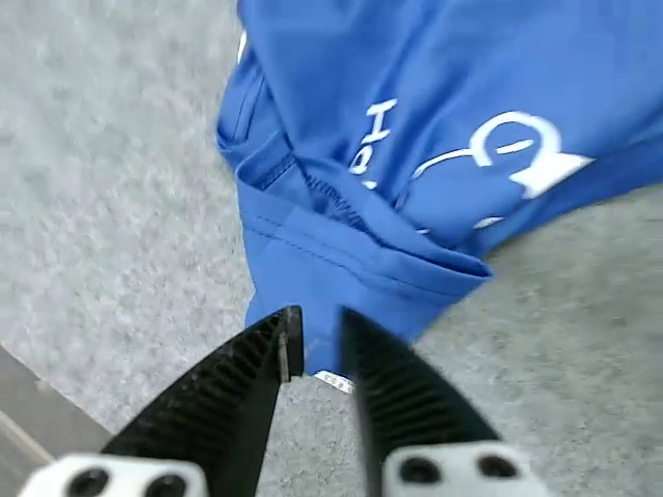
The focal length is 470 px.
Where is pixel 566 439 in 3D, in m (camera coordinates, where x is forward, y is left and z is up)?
(0.226, -0.118, -0.094)

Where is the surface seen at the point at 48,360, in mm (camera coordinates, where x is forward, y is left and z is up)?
(259, 148, -64)

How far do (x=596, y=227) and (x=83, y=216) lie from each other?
0.806ft

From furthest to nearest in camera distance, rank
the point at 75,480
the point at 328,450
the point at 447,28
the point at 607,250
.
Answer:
the point at 328,450 > the point at 607,250 > the point at 447,28 > the point at 75,480

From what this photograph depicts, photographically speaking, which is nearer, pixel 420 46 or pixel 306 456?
pixel 420 46

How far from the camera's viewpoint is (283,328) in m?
0.122

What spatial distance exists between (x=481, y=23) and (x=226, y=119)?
0.376ft

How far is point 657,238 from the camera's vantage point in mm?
209

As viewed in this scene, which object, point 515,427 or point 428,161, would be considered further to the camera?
point 515,427

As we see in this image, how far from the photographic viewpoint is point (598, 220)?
0.210 meters

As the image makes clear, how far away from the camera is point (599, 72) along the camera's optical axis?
0.161 metres

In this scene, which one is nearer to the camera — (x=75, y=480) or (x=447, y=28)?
(x=75, y=480)

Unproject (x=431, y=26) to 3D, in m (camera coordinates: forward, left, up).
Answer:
(0.182, -0.043, 0.083)

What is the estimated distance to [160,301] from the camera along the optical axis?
0.242m

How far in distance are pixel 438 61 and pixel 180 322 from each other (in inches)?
6.77

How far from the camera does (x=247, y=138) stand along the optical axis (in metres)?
0.214

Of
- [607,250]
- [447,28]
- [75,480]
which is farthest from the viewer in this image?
[607,250]

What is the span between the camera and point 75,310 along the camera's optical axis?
9.91 inches

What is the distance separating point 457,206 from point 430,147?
0.087ft

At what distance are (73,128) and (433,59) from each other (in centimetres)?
17.5

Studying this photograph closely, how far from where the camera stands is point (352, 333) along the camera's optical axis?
0.386 feet

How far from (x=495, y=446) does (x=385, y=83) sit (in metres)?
0.151

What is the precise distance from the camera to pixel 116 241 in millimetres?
243
